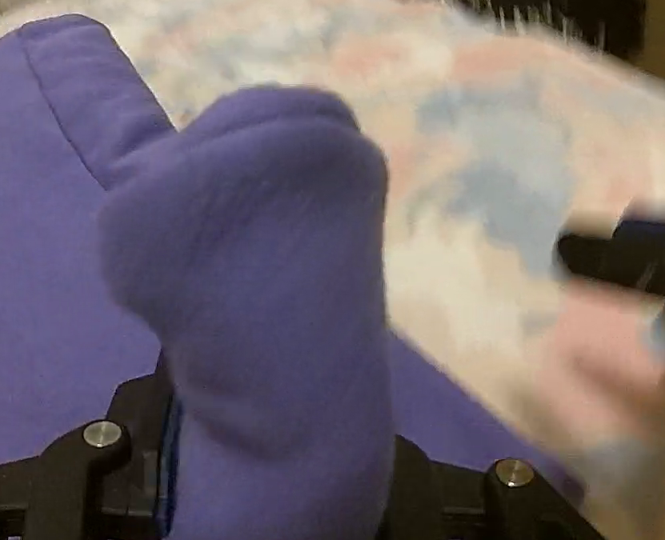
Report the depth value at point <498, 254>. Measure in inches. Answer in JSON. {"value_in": 11.6}
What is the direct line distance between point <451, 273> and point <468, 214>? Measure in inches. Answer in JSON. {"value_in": 2.2}
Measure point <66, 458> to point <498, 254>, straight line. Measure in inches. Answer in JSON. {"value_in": 10.7}
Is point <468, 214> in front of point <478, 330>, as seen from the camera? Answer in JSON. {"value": false}
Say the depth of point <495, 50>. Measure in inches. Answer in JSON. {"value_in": 20.0}
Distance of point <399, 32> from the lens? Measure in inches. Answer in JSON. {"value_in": 22.2}
